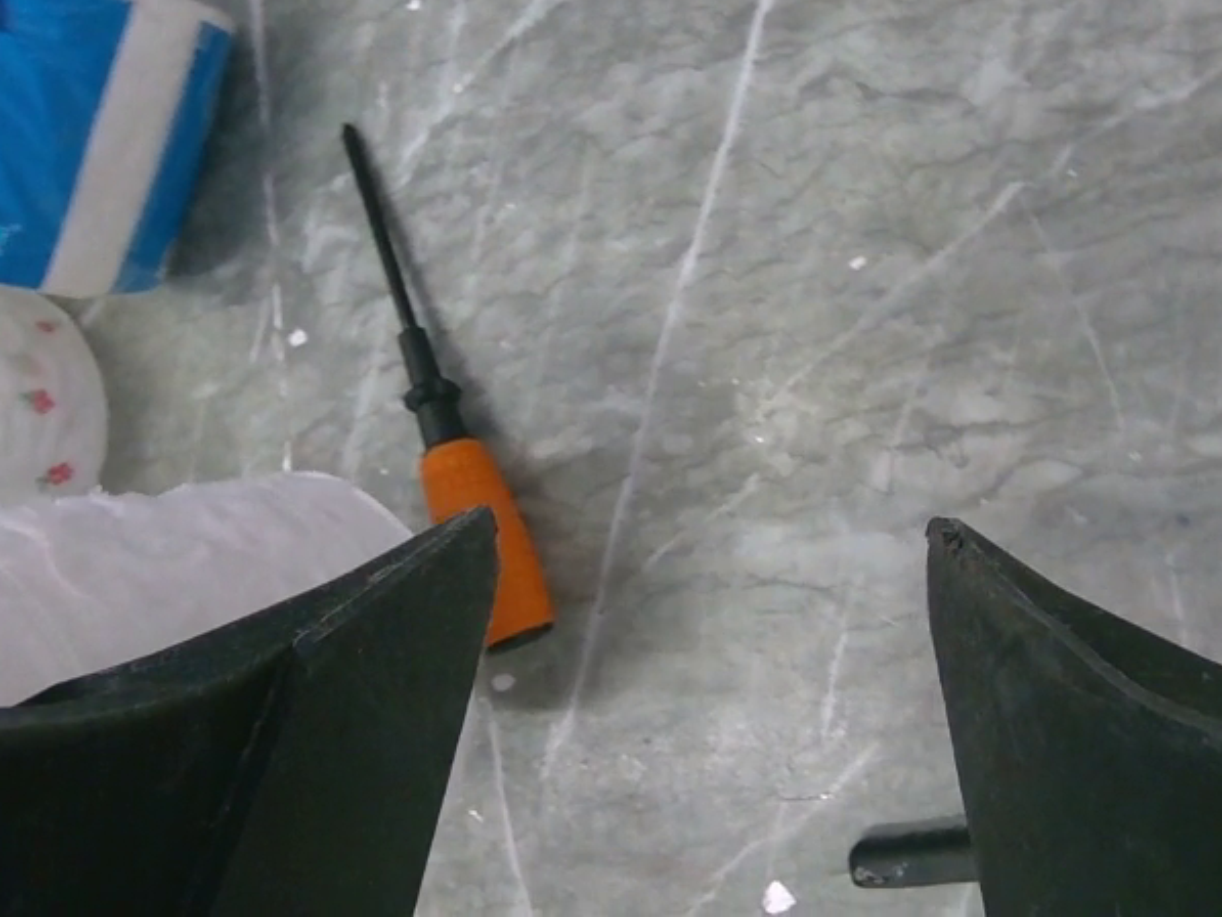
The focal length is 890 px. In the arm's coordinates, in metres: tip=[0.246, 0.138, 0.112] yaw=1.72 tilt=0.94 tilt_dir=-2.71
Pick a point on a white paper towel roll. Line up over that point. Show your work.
White paper towel roll: at (19, 594)
Where the gripper would land: (857, 496)
Error right in the image ≈ -0.111 m
Error up in the image ≈ -0.011 m
Image right, in the arm's axes = (cos(yaw), sin(yaw)) = (cos(1.72), sin(1.72)) = (-0.149, 0.989)
Image up, in the arm's axes = (-sin(yaw), cos(yaw)) = (-0.989, -0.149)
Move = error right * image right + error up * image up = -0.111 * (-0.149, 0.989) + (-0.011) * (-0.989, -0.149) = (0.027, -0.108) m
Target = tip + move = (0.246, 0.138) + (0.027, -0.108) = (0.273, 0.030) m
Distance to move = sqrt(0.027^2 + (-0.108)^2) = 0.111 m
Lined up before the move (within 0.02 m)? 0.111 >= 0.02, so no
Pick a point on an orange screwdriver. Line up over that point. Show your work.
Orange screwdriver: at (459, 475)
Where the gripper would land: (857, 496)
Error right in the image ≈ -0.116 m
Error up in the image ≈ 0.005 m
Image right, in the arm's axes = (cos(yaw), sin(yaw)) = (cos(1.72), sin(1.72)) = (-0.149, 0.989)
Image up, in the arm's axes = (-sin(yaw), cos(yaw)) = (-0.989, -0.149)
Move = error right * image right + error up * image up = -0.116 * (-0.149, 0.989) + 0.005 * (-0.989, -0.149) = (0.012, -0.115) m
Target = tip + move = (0.246, 0.138) + (0.012, -0.115) = (0.258, 0.023) m
Distance to move = sqrt(0.012^2 + (-0.115)^2) = 0.116 m
Lined up before the move (within 0.02 m)? 0.116 >= 0.02, so no
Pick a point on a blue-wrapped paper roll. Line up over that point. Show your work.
Blue-wrapped paper roll: at (37, 58)
Where the gripper would land: (857, 496)
Error right in the image ≈ -0.214 m
Error up in the image ≈ 0.124 m
Image right, in the arm's axes = (cos(yaw), sin(yaw)) = (cos(1.72), sin(1.72)) = (-0.149, 0.989)
Image up, in the arm's axes = (-sin(yaw), cos(yaw)) = (-0.989, -0.149)
Move = error right * image right + error up * image up = -0.214 * (-0.149, 0.989) + 0.124 * (-0.989, -0.149) = (-0.091, -0.230) m
Target = tip + move = (0.246, 0.138) + (-0.091, -0.230) = (0.155, -0.092) m
Distance to move = sqrt((-0.091)^2 + (-0.230)^2) = 0.247 m
Lined up before the move (within 0.02 m)? 0.247 >= 0.02, so no
